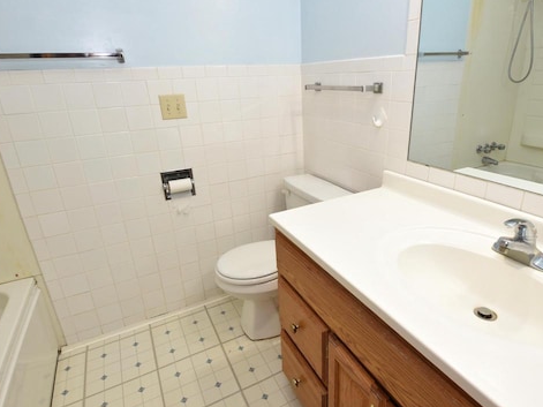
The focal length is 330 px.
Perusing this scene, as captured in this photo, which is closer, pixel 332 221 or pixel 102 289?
pixel 332 221

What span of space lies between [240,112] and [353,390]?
1360 millimetres

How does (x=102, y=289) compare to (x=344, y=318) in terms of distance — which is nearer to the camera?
(x=344, y=318)

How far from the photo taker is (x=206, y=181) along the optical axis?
1792mm

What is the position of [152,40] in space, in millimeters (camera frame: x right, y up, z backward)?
(-512, 711, -1503)

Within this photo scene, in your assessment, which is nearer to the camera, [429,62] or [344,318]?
[344,318]

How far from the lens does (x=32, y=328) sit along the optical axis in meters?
1.45

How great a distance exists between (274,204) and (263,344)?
0.77m

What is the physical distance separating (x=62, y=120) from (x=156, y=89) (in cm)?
40

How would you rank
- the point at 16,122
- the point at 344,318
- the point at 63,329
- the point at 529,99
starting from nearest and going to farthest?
the point at 344,318 → the point at 529,99 → the point at 16,122 → the point at 63,329

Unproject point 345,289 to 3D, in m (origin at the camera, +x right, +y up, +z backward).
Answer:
(0.18, -0.21, -0.81)

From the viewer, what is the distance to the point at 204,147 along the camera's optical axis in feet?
5.67

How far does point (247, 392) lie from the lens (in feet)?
4.77

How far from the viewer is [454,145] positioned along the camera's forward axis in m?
1.14

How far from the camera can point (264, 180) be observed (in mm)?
1924

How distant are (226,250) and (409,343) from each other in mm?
1448

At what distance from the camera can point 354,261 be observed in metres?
0.81

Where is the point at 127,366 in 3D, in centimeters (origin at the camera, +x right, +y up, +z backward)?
(-68, -78, -166)

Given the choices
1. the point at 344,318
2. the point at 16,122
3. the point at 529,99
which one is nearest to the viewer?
the point at 344,318

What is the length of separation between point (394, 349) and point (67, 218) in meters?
1.50

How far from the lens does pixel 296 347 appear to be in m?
1.18

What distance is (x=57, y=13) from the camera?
135 cm

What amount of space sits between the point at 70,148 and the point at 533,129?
69.1 inches
